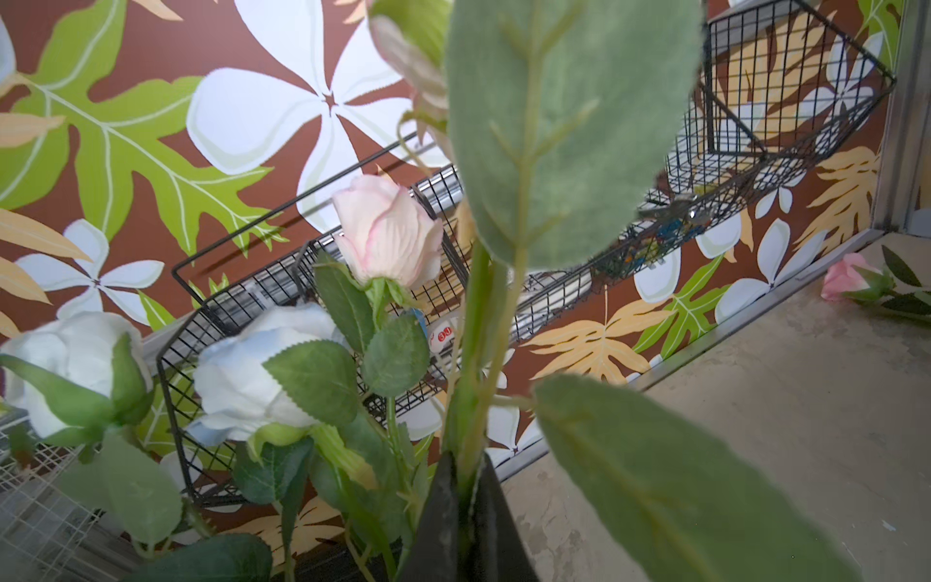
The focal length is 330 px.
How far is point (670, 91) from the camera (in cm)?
4.9
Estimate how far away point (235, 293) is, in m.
0.298
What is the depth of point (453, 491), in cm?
7.8
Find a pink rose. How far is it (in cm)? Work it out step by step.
Location: (389, 239)
Edge pixels: (343, 228), (441, 235)
Span in pixels = √((441 − 343)² + (235 − 228)²) = 98 px
True span ≈ 5.7 cm
Distance = focal length × true span / span in pixels = 330 × 5.7 / 98 = 19.2 cm
